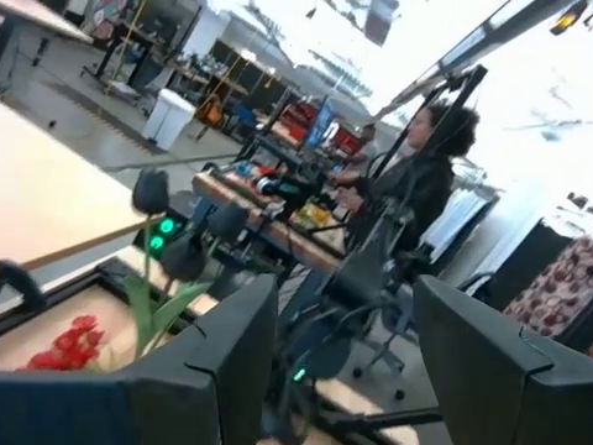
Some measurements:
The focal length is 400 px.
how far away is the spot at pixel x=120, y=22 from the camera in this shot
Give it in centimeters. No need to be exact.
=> Close to 497 cm.
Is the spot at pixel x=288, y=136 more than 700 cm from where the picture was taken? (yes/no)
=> No.
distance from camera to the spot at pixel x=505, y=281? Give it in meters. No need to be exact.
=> The spot at pixel x=505, y=281 sits about 3.66 m away.
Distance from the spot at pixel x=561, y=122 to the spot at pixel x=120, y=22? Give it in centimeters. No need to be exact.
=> Estimated: 533 cm.
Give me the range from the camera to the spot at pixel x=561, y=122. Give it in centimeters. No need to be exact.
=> About 435 cm from the camera.
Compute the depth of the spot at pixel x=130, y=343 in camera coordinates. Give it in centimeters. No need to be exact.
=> 63 cm or so.
